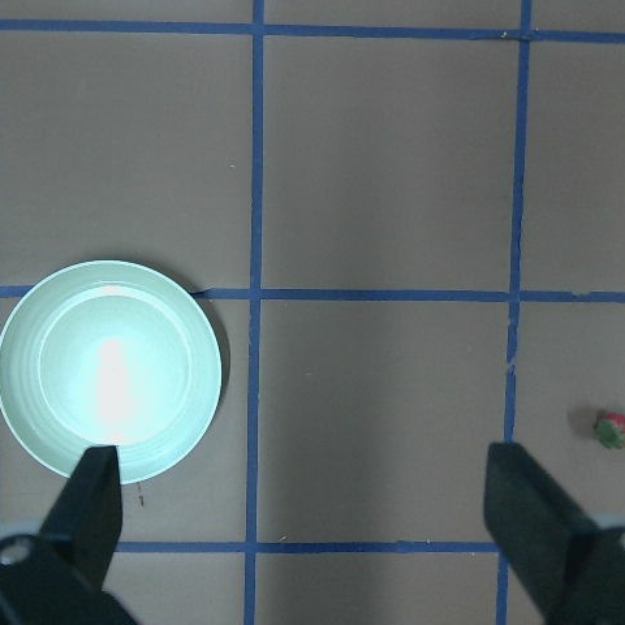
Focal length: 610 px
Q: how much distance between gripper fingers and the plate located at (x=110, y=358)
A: It measures 41.1 centimetres.
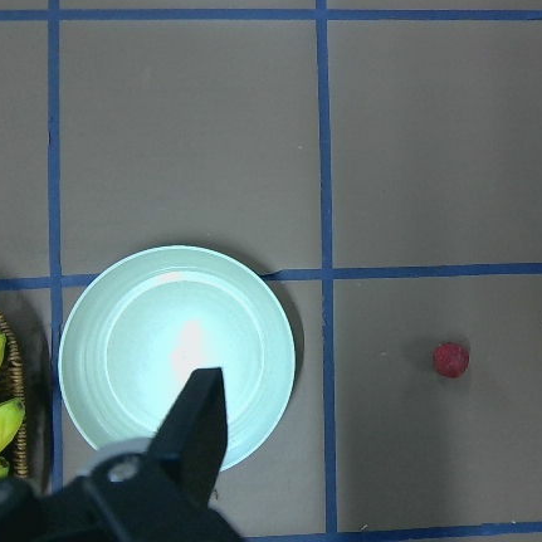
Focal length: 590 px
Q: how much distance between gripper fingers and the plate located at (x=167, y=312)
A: It measures 39.5 centimetres.
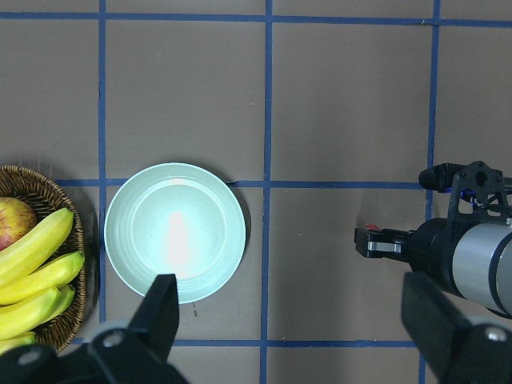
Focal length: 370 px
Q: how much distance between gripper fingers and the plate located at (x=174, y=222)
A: It measures 40.0 centimetres.
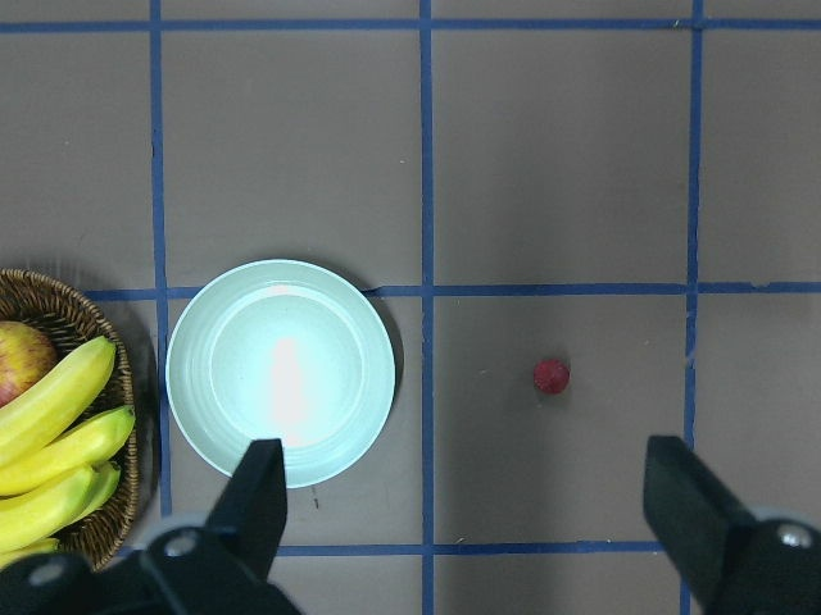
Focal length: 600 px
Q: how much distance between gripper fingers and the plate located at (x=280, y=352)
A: It measures 39.4 centimetres.
